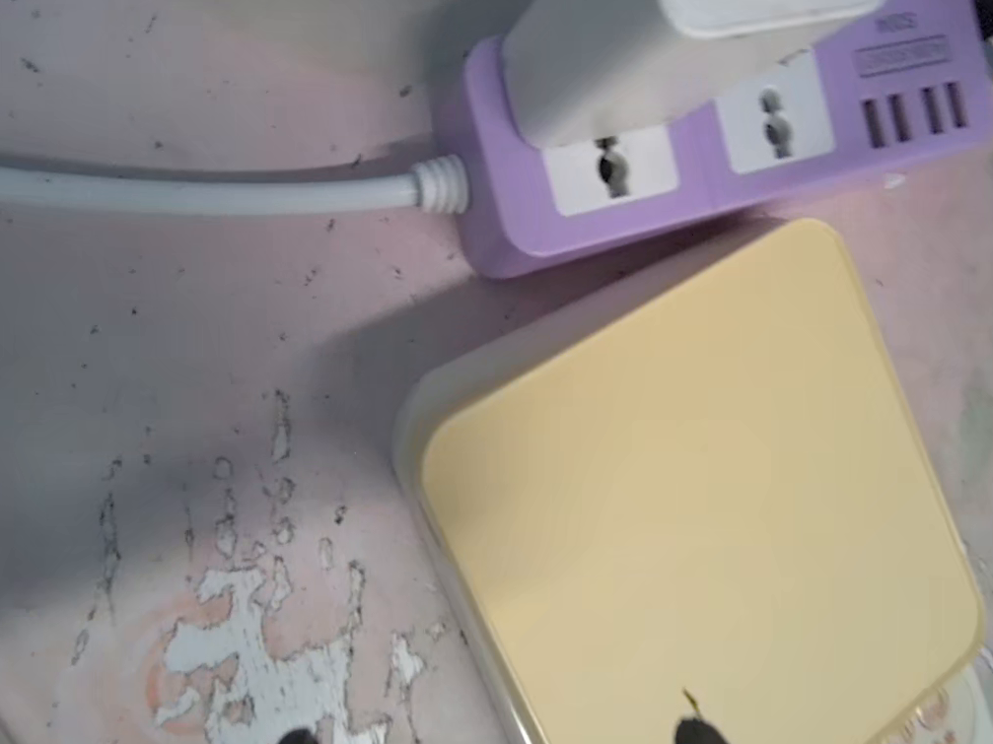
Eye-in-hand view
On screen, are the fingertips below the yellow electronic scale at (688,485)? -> Yes
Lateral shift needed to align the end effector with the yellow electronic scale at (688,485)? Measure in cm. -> 4.6 cm to the right
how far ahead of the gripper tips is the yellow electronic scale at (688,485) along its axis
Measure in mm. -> Around 67 mm
